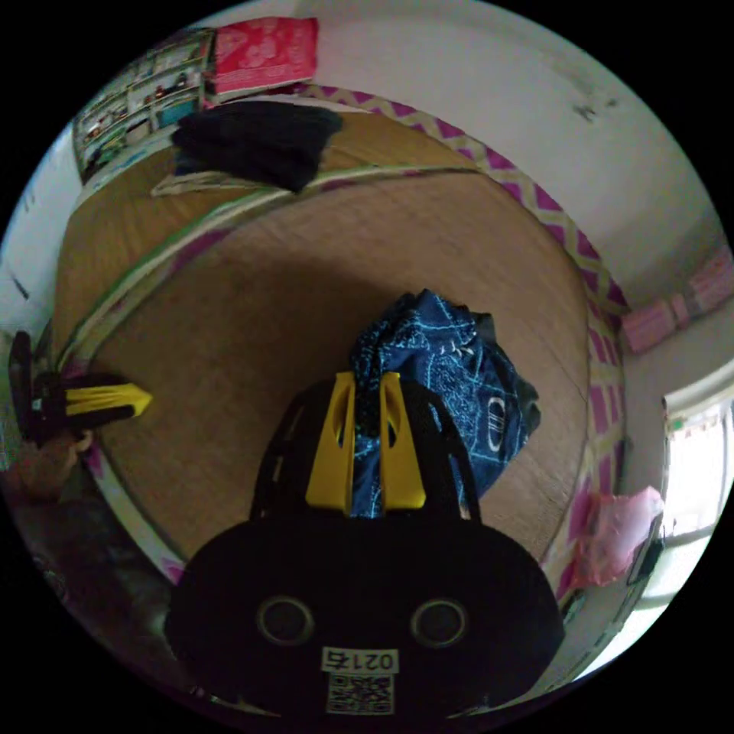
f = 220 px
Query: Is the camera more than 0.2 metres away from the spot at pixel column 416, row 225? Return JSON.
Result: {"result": true}
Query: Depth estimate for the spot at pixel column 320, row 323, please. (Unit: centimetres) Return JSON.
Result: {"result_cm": 28.8}
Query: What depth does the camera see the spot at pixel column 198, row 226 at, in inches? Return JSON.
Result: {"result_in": 10.8}
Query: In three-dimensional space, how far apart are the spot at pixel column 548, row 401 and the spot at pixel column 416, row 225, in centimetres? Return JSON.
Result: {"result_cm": 50.2}
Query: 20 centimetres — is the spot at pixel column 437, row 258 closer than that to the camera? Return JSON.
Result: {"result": false}
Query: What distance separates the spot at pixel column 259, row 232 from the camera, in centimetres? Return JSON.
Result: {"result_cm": 30.4}
